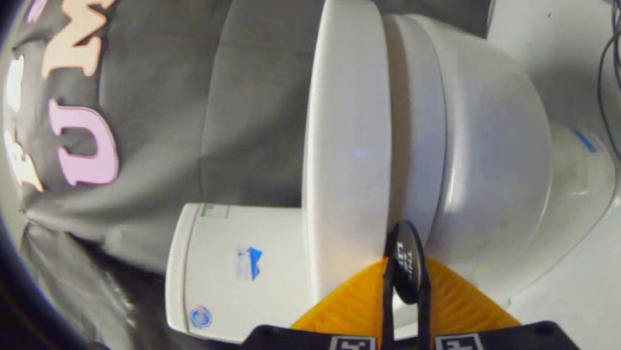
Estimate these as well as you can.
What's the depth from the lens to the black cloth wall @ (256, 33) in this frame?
That's 22.5 in.

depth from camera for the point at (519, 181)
Somewhere near 5.0 in.

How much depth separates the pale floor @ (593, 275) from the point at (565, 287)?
Looks like 2.1 in.

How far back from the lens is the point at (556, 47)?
Close to 12.1 in.

